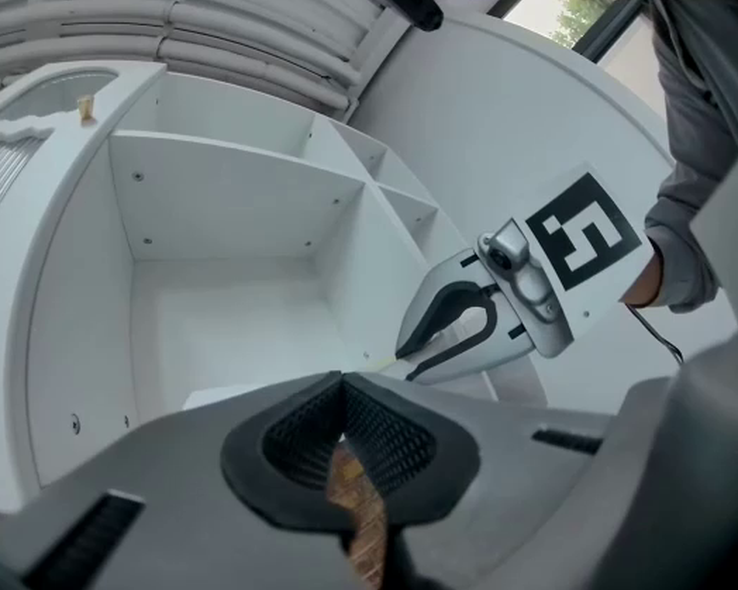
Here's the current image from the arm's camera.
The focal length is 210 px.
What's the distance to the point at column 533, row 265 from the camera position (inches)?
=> 5.2 inches
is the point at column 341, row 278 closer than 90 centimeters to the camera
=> yes
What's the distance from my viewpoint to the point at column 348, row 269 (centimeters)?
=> 42.4 centimeters
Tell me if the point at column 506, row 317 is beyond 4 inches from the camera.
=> yes
